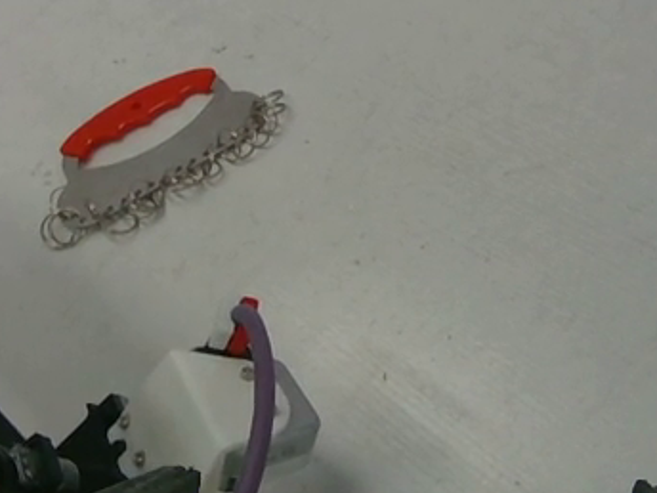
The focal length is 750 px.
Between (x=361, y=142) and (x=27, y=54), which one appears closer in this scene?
(x=361, y=142)

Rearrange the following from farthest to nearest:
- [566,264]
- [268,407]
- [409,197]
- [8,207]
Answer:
1. [8,207]
2. [409,197]
3. [566,264]
4. [268,407]

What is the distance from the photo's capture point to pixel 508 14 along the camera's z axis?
45.8cm

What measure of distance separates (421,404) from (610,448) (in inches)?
3.62

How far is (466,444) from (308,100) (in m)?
0.23

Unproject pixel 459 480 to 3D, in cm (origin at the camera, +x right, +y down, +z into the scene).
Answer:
(6.2, 11.0, 35.8)

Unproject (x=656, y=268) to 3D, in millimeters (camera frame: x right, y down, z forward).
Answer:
(166, 12, 368)

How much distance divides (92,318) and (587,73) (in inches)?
12.64

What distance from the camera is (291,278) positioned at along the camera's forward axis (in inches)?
16.81

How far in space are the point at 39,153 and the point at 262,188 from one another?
0.17 metres

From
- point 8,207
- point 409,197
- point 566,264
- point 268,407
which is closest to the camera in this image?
point 268,407

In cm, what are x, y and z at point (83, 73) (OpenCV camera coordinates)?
(-17.1, -12.2, 54.1)

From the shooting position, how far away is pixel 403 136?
1.457 ft

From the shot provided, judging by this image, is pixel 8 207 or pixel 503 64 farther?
pixel 8 207

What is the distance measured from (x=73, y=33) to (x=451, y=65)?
28.5 centimetres

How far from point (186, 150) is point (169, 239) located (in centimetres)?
6.1

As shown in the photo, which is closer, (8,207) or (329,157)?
(329,157)

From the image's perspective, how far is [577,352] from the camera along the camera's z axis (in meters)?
0.36

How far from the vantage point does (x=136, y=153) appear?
492 mm

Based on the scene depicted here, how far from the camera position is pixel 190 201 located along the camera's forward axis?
46.9cm

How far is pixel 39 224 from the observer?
1.621 feet

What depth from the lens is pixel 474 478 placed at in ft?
1.17

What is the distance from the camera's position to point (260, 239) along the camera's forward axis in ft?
1.45
